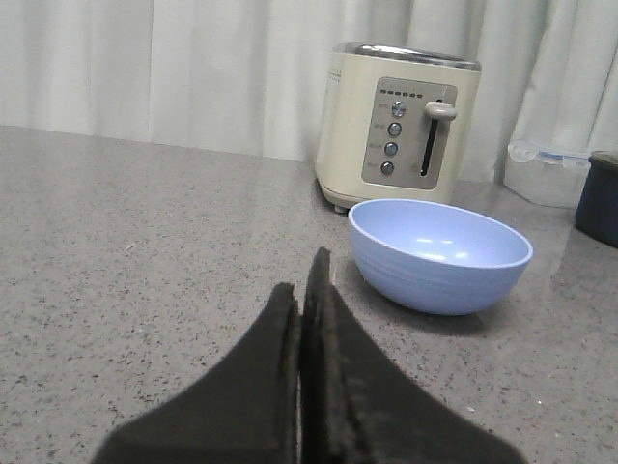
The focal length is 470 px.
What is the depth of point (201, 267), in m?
0.369
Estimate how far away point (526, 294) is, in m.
0.398
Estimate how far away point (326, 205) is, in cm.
56.0
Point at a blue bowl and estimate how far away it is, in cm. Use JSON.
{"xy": [464, 255], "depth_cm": 39.4}
